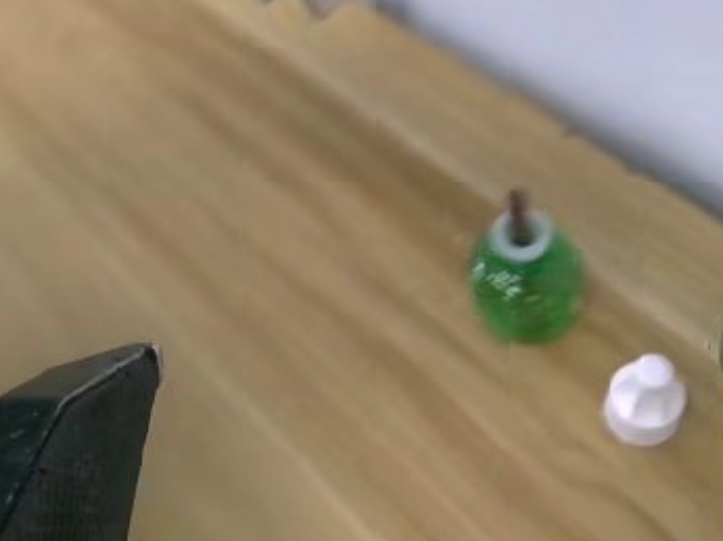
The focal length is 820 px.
Would the left arm have the shorter reach to the green liquid bottle at (527, 272), if arms stood at the photo's left and right edges?

No

Would the NumPy slice img[:, :img.shape[1] // 2] include the brown wick?

No

Would it be false to say the white cap at (648, 397) is to the right of the green liquid bottle at (527, 272) from the camera's view?

No

In a photo editor, should I drag the white cap at (648, 397) right or left to bring it horizontally closer to the brown wick?

Left

